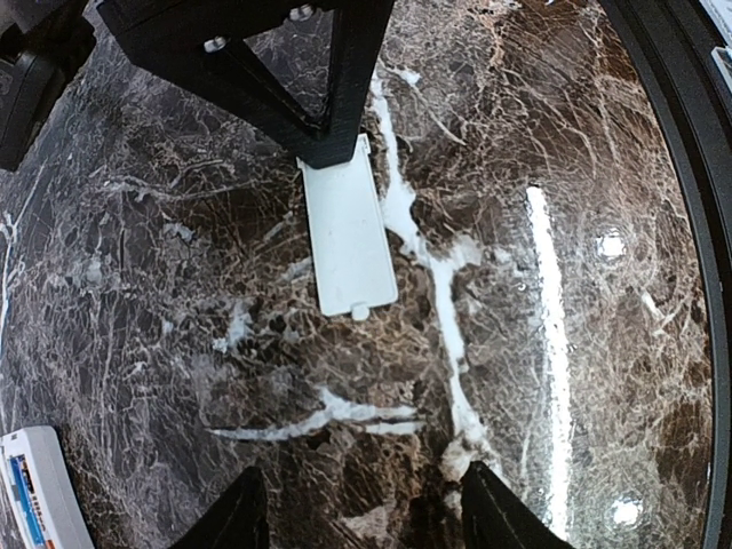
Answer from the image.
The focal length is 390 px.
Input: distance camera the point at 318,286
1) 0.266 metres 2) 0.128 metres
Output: 2
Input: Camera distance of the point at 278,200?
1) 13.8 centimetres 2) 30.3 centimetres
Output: 1
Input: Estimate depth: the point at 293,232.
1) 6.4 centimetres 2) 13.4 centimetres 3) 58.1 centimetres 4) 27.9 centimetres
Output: 2
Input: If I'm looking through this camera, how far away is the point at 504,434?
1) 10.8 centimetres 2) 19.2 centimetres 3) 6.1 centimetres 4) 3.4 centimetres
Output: 1
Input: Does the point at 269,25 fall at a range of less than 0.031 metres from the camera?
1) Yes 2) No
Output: 2
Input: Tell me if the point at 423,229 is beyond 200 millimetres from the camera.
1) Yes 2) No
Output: 2
